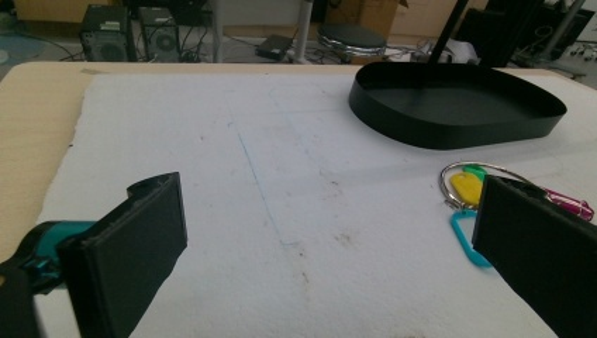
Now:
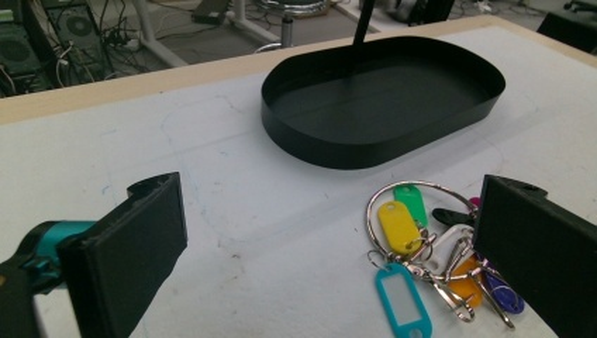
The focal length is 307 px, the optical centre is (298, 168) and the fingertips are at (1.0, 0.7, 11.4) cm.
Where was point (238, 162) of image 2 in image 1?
[331, 127]
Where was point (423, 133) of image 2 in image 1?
[490, 129]
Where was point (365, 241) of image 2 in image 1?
[440, 195]
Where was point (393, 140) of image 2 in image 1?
[467, 127]
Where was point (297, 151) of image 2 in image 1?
[381, 126]
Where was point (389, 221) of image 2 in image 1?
[461, 185]
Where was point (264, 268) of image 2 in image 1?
[357, 194]
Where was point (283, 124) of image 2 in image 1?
[374, 101]
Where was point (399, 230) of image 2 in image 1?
[471, 190]
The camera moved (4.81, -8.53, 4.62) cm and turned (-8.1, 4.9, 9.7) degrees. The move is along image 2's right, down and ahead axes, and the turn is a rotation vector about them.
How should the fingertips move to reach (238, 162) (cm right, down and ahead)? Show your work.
Same point in image 1: (331, 127)
Lens distortion: small
Corrected for the turn = (331, 127) rotated by (8.1, -4.9, -9.7) degrees = (294, 79)
Shift in y = 79 - 162 = -83 px
Pixels from centre = 79 - 168 = -89 px
Depth = (focal length * move down - pixels from centre * move ahead) / shift = (307 * (-8.53) - (-89) * 4.62) / (-83) = (-2618.71 - (-411.18)) / (-83) = -2207.53 / (-83) = 26.6 cm
Right of the camera = (x - centre x) * depth / focal length = (238 - 298) * 26.6 / 307 = -5.2 cm
Down from the camera = (y - centre y) * depth / focal length = (162 - 168) * 26.6 / 307 = -0.5 cm
From the fingertips = (right, down, depth) - fingertips = (-5.2, -0.5, 26.6) - (1.0, 0.7, 11.4) = (-6.2, -1.2, 15.2) cm
If I closed now, would that point be between the fingertips? no
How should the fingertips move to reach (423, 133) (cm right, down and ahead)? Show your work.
Same point in image 1: (490, 129)
Lens distortion: small
Corrected for the turn = (490, 129) rotated by (8.1, -4.9, -9.7) degrees = (449, 57)
Shift in y = 57 - 133 = -76 px
Pixels from centre = 57 - 168 = -111 px
Depth = (focal length * move down - pixels from centre * move ahead) / shift = (307 * (-8.53) - (-111) * 4.62) / (-76) = (-2618.71 - (-512.82)) / (-76) = -2105.89 / (-76) = 27.7 cm
Right of the camera = (x - centre x) * depth / focal length = (423 - 298) * 27.7 / 307 = 11.3 cm
Down from the camera = (y - centre y) * depth / focal length = (133 - 168) * 27.7 / 307 = -3.2 cm
From the fingertips = (right, down, depth) - fingertips = (11.3, -3.2, 27.7) - (1.0, 0.7, 11.4) = (10.3, -3.9, 16.3) cm
If I closed now, would that point be between the fingertips? no
